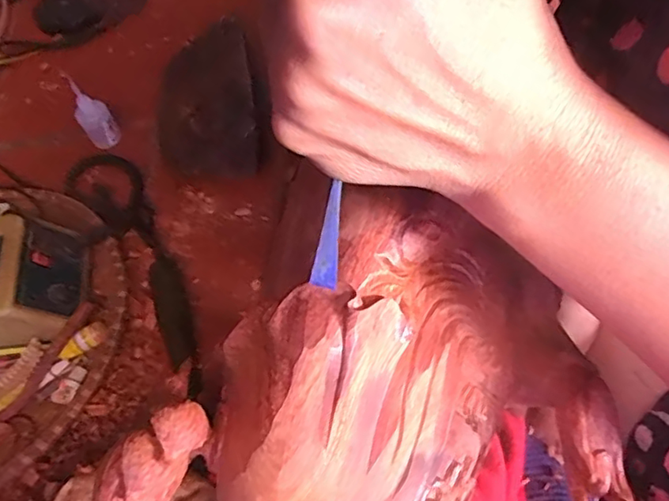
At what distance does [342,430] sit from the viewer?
0.19 m

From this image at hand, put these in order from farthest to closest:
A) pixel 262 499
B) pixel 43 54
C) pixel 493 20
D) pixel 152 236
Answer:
pixel 43 54 → pixel 152 236 → pixel 262 499 → pixel 493 20

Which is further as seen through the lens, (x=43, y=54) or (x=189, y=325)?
(x=43, y=54)

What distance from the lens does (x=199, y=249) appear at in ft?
1.94

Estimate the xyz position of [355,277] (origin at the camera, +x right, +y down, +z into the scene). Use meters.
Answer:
(0.008, 0.010, 0.205)

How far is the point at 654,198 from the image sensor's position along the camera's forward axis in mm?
150

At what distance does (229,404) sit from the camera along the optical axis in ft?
0.69

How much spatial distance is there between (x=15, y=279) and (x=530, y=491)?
45.6 centimetres

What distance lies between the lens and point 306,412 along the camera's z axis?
0.619ft

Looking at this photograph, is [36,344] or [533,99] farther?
[36,344]

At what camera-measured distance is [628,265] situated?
157 millimetres

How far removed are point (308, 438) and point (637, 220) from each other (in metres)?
0.12

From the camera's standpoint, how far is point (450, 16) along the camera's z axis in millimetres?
134

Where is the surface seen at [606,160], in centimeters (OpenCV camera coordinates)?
(7.4, -2.4, 15.2)

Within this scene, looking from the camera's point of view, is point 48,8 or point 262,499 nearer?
point 262,499

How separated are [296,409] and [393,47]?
4.70 inches

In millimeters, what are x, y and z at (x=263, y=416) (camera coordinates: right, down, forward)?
(-24, 57, 192)

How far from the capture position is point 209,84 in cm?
61.8

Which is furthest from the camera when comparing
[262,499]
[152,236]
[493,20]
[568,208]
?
[152,236]

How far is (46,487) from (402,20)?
490mm

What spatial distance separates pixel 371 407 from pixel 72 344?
16.45 inches

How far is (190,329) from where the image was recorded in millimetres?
549

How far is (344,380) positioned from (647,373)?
0.31 m
